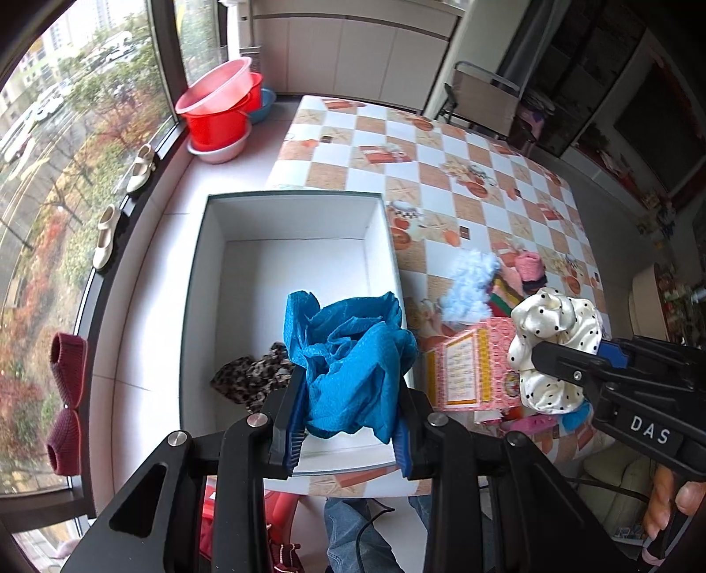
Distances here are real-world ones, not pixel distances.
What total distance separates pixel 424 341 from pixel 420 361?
0.028 meters

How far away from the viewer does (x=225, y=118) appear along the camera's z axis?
873 millimetres

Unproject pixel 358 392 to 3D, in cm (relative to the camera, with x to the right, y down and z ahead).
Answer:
(0.4, 2.9, 8.1)

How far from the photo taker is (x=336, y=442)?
275 mm

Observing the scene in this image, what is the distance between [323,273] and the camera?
349mm

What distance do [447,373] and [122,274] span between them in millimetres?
1053

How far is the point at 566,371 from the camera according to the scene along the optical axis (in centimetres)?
10.6

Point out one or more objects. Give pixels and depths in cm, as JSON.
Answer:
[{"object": "white open box", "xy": [291, 273], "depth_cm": 34.2}, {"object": "pink carton", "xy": [467, 370], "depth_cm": 21.8}, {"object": "leopard-print scrunchie", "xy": [247, 378], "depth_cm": 25.4}, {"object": "crumpled blue cloth", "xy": [348, 357], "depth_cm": 9.1}]

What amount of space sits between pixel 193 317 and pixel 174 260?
863mm

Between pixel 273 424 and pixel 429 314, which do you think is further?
pixel 429 314

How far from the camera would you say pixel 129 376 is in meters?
0.714

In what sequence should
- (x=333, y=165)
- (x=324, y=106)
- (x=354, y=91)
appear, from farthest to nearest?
(x=354, y=91)
(x=324, y=106)
(x=333, y=165)

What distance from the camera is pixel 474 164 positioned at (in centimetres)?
49.2

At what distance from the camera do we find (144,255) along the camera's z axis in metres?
0.873

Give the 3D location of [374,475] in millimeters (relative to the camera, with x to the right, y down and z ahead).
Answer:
(32, 201, 264)

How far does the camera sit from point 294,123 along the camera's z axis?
1.509 feet

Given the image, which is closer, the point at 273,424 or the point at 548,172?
the point at 273,424

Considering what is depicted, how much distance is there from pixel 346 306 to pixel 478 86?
149.9cm
